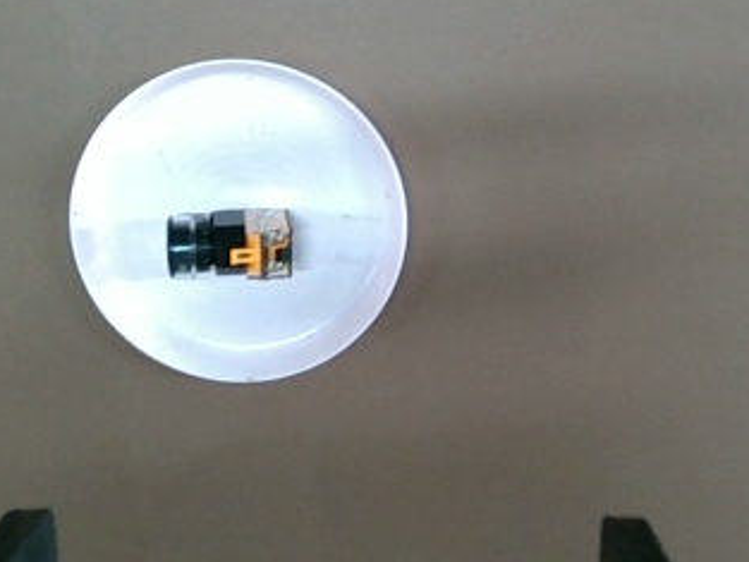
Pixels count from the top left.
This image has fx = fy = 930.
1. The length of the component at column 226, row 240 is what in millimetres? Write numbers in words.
sixty-five millimetres
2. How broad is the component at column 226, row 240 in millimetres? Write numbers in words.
thirty-four millimetres
